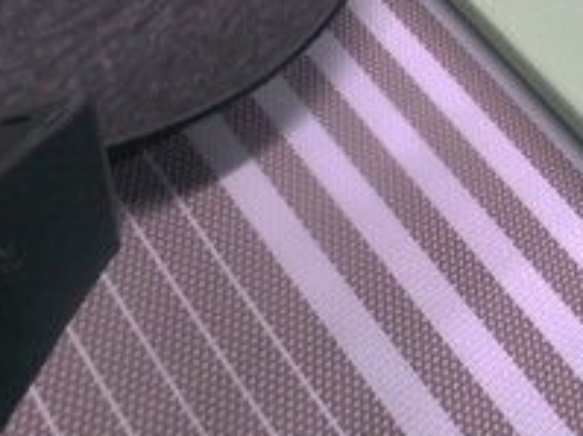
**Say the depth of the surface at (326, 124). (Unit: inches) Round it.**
~7 inches

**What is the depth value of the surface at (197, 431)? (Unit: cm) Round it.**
~16 centimeters

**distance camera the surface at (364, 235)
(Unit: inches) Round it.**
~7 inches

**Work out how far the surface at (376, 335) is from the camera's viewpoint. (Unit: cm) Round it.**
~16 centimeters

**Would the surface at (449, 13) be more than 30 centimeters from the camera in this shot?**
no

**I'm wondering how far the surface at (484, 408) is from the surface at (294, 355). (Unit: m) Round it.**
~0.05 meters

